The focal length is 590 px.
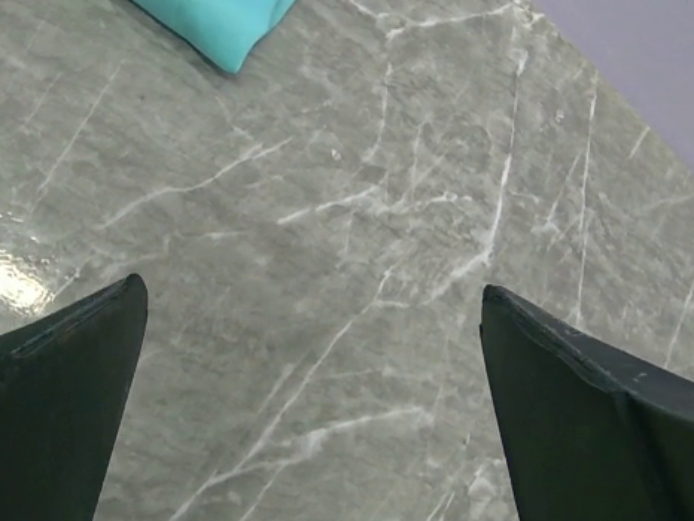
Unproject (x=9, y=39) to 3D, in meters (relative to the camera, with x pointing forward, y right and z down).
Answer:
(0.285, -0.172, -0.113)

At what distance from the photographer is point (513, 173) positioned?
48.0 cm

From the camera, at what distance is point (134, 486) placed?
289 millimetres

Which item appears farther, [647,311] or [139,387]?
[647,311]

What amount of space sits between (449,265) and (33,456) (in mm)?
353

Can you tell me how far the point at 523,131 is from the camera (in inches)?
19.54

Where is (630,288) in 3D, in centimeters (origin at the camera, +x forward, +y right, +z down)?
(54.6, 26.3, 2.5)

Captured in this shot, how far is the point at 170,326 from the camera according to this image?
31.0 cm

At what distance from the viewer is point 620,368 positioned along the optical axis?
9.3 centimetres

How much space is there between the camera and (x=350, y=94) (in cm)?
40.0

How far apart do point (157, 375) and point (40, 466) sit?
0.688 ft

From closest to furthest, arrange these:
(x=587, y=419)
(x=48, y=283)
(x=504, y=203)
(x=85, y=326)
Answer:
1. (x=587, y=419)
2. (x=85, y=326)
3. (x=48, y=283)
4. (x=504, y=203)

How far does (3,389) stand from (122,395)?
2.00 inches

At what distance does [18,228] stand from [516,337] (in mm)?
250

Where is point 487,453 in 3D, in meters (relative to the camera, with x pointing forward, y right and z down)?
(0.419, 0.099, 0.135)

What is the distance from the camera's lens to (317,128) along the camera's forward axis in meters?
0.380

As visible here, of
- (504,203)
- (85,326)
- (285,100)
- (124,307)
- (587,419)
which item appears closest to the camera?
(587,419)

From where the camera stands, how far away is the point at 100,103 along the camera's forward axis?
12.04 inches

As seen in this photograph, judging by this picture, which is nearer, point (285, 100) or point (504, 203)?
point (285, 100)

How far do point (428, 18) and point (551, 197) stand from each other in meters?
0.184

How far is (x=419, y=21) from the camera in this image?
1.472ft

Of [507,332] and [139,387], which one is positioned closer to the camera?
[507,332]

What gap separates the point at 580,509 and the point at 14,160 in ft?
0.943
